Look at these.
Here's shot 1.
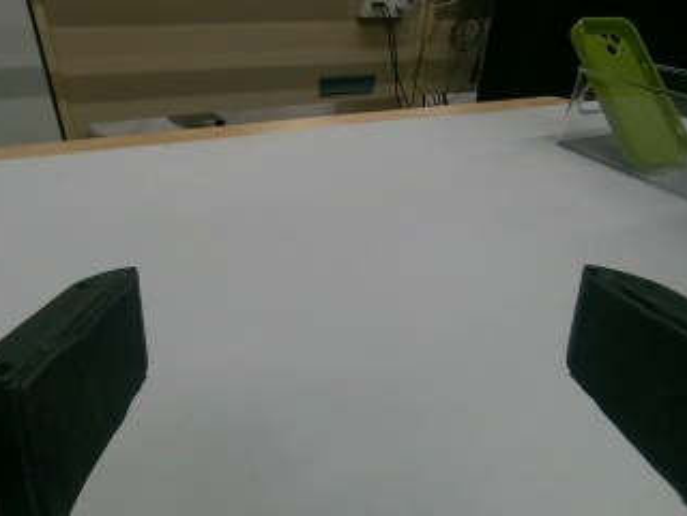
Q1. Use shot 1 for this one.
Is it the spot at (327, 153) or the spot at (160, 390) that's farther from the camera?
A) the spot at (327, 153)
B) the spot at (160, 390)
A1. A

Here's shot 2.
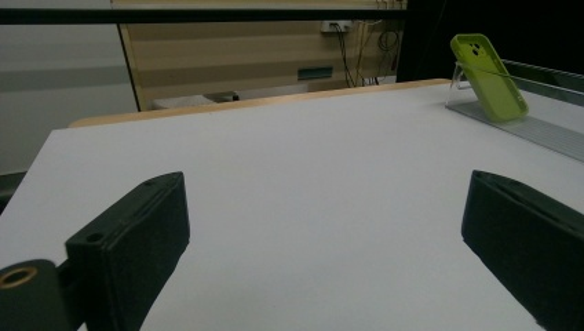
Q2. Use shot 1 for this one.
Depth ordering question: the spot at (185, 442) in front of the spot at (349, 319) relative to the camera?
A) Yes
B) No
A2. A

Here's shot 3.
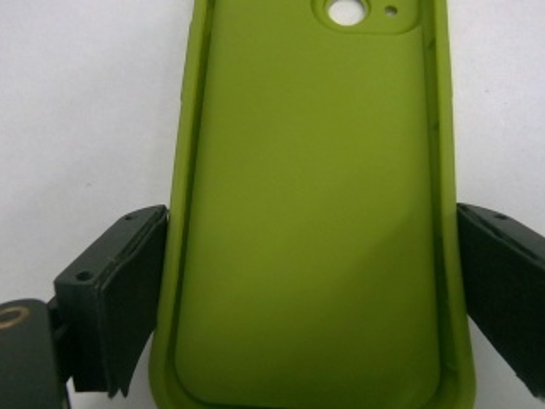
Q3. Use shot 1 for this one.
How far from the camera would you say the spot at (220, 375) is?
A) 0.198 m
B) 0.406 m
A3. A

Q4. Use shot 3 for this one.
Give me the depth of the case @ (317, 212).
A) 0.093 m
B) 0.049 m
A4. A

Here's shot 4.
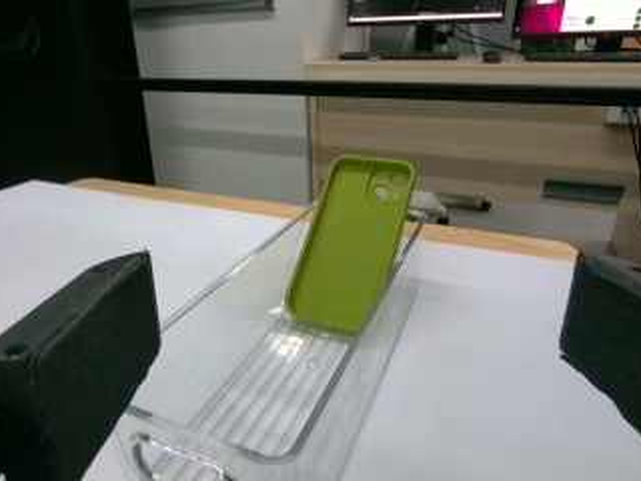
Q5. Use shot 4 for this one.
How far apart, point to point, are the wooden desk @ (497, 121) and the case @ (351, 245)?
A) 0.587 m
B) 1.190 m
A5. B

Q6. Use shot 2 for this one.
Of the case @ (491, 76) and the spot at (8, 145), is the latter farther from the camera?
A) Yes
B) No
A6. A

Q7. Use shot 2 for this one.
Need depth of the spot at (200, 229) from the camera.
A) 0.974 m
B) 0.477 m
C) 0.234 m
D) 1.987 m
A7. C

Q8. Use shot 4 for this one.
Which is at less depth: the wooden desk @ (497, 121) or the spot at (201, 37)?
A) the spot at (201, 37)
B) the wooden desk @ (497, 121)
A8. B

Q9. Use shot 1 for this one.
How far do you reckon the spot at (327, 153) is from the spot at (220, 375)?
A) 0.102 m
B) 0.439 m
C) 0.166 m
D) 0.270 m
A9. D

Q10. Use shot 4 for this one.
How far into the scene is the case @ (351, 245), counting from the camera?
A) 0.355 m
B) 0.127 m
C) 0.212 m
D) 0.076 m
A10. A

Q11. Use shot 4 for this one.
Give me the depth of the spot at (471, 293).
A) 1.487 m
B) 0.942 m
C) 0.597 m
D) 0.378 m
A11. D

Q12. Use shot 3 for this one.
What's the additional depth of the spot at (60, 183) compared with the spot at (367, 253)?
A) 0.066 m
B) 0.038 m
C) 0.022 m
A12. C

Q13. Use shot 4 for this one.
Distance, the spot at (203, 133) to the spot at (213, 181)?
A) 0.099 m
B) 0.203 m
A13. B

